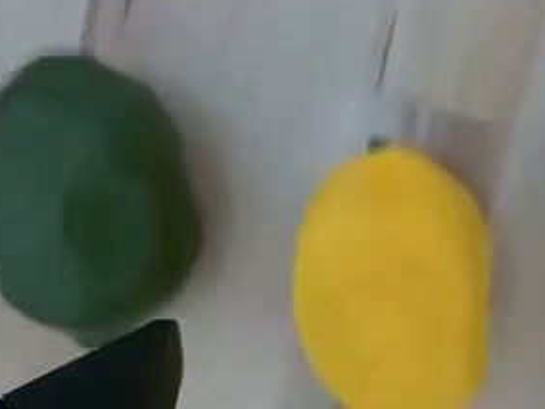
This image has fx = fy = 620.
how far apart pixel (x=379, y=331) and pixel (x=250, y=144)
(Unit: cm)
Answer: ~7.5 cm
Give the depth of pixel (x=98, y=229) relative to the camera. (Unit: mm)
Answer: ~155 mm
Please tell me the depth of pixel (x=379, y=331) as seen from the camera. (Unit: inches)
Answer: ~5.2 in
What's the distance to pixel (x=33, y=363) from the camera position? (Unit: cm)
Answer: ~21.4 cm
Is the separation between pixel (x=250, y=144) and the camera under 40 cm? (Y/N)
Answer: Y
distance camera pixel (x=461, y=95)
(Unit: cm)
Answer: ~16.5 cm
